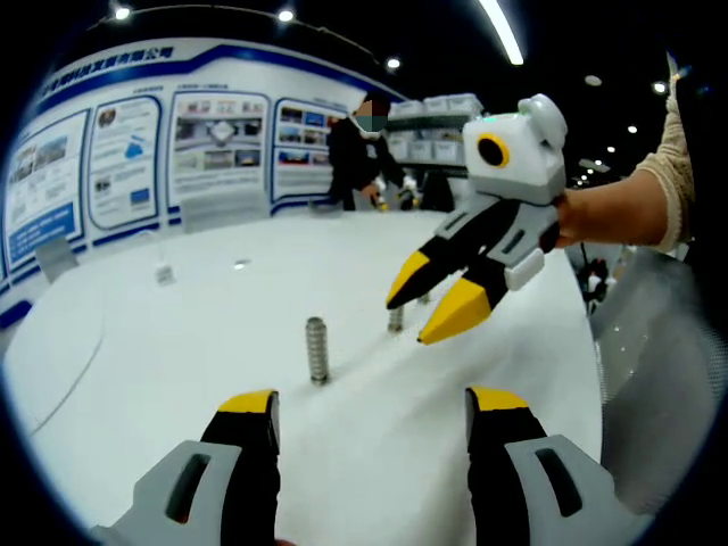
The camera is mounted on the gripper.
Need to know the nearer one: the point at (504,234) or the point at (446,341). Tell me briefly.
The point at (504,234), I think.
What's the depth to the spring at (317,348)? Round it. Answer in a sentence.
It's about 17 centimeters away.
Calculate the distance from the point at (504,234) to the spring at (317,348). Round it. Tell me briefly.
Around 16 centimeters.
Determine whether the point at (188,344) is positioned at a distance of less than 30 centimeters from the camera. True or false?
true
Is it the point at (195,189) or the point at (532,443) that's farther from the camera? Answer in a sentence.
I think the point at (195,189).
